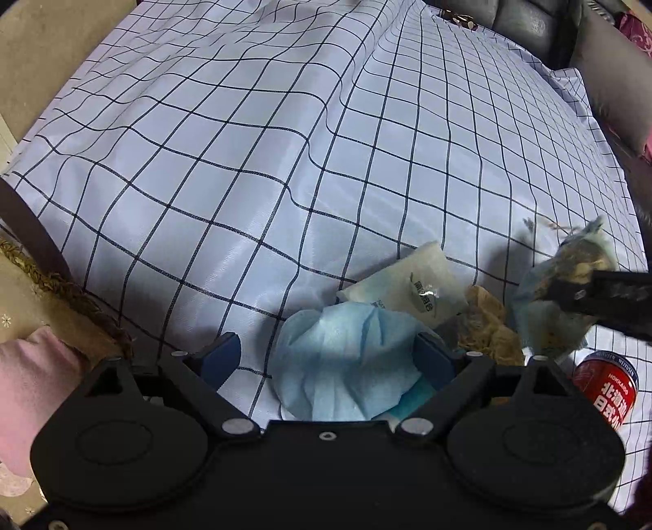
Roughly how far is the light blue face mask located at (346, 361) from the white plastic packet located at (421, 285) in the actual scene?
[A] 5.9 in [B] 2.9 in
[B]

